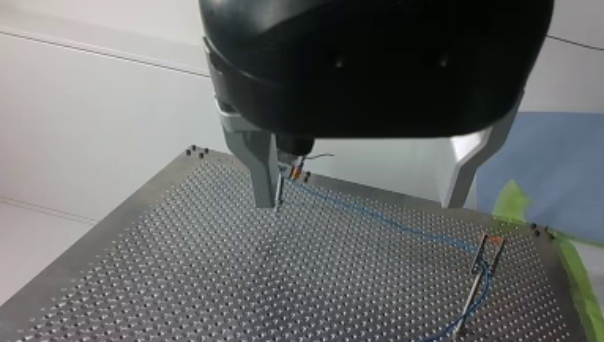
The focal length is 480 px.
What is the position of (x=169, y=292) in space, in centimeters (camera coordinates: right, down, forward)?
(-18.5, 17.1, 67.8)

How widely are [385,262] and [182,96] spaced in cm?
101.6

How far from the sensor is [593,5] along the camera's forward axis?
1355 millimetres

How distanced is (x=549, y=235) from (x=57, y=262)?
913 mm

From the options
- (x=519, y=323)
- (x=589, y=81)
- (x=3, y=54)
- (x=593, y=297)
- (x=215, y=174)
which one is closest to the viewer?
(x=519, y=323)

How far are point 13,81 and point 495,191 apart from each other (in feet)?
5.298

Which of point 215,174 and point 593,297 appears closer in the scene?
point 593,297

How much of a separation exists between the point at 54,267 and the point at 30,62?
1.221 metres

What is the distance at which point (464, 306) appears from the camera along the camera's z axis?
0.677 m

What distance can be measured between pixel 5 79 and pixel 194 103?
693mm

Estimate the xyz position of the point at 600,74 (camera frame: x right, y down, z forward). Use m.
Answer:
(0.904, -0.292, 1.430)

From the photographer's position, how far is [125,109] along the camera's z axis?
165.2 centimetres

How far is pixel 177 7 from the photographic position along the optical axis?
170.1 cm

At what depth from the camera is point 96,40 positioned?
5.349 ft

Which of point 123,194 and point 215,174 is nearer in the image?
point 215,174

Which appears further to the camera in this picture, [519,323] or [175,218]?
[175,218]

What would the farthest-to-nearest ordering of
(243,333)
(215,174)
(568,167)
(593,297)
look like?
(568,167)
(215,174)
(593,297)
(243,333)

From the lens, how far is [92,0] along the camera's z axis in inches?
68.92

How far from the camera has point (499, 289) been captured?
2.604 feet

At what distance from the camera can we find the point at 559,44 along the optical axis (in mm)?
1418

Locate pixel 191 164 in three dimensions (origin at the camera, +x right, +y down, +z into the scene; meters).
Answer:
(-0.234, -0.013, 1.031)

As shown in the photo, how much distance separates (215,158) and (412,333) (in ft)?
1.952

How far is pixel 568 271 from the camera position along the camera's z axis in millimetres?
871
